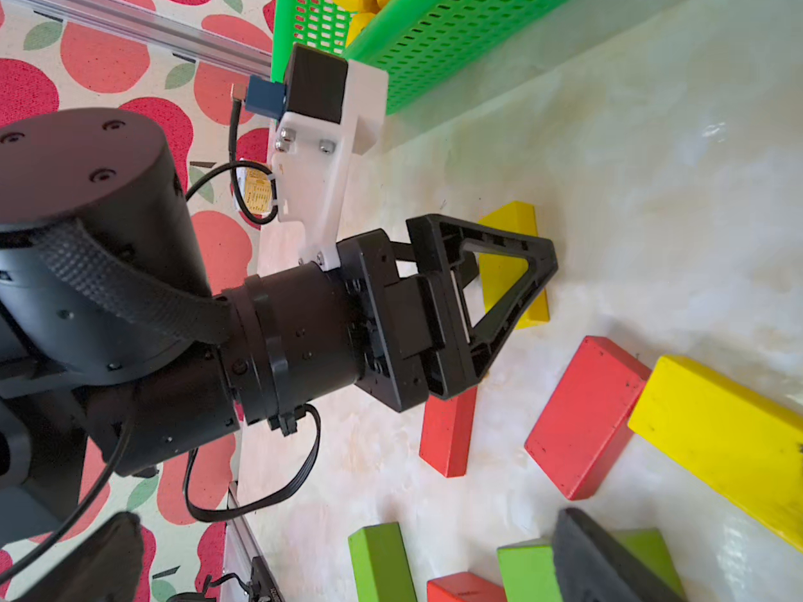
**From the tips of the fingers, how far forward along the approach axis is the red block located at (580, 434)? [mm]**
77 millimeters

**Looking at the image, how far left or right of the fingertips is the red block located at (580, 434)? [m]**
right: 0.101 meters

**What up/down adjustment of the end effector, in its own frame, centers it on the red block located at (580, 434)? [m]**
down: 0.045 meters

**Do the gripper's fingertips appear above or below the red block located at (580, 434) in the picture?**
below

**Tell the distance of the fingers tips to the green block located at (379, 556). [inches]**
9.4 inches

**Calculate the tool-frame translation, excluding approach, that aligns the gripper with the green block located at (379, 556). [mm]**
right: 25 millimeters, then down: 199 millimeters

